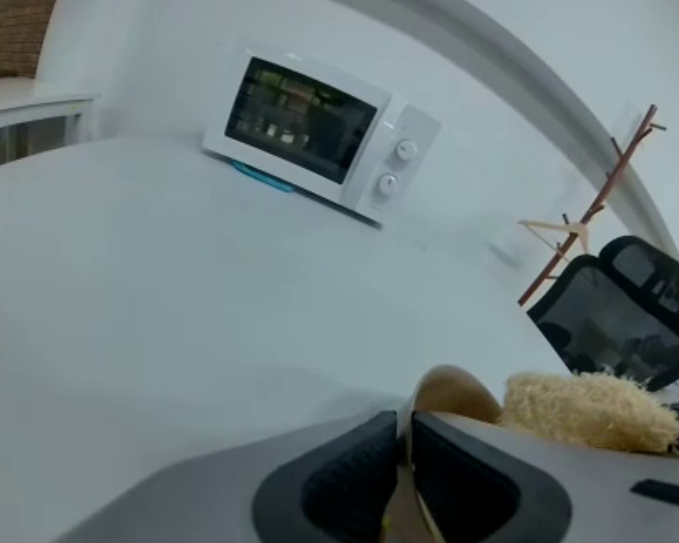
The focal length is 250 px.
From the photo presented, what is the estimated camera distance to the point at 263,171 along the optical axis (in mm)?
518

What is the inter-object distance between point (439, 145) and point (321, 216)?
68.3cm

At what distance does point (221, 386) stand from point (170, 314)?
7.1 cm

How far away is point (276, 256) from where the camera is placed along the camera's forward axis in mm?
298

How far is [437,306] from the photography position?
34.3cm

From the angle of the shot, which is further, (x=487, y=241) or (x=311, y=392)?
(x=487, y=241)

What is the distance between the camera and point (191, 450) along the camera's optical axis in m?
0.109

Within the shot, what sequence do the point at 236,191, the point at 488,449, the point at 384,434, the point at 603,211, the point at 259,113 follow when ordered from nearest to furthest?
1. the point at 488,449
2. the point at 384,434
3. the point at 236,191
4. the point at 259,113
5. the point at 603,211

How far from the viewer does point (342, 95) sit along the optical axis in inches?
16.76

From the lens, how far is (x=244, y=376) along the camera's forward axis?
160 mm

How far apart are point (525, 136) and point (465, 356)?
1.027m

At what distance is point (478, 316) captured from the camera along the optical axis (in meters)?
0.371

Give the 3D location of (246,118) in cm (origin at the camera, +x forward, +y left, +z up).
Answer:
(46.9, 19.4, 30.1)

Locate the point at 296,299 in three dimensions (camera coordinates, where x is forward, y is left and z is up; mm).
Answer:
(246, 42, -27)

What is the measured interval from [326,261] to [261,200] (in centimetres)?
18.2

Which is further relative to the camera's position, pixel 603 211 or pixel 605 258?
pixel 603 211

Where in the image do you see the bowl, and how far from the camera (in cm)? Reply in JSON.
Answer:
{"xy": [452, 396], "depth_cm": 13.5}

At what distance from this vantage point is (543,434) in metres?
0.085
